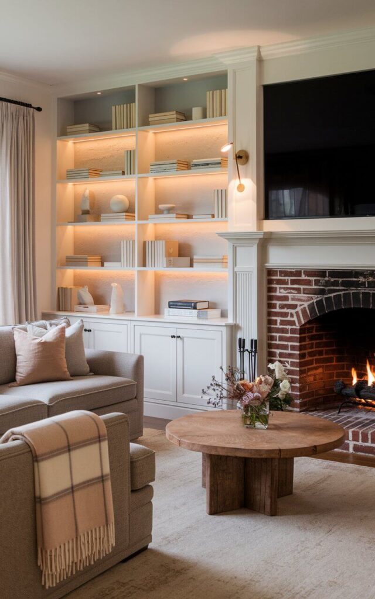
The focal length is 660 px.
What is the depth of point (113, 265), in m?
6.062
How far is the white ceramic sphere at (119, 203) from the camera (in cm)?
598.8
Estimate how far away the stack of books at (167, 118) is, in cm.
564.5
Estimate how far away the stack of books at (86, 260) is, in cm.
621.5
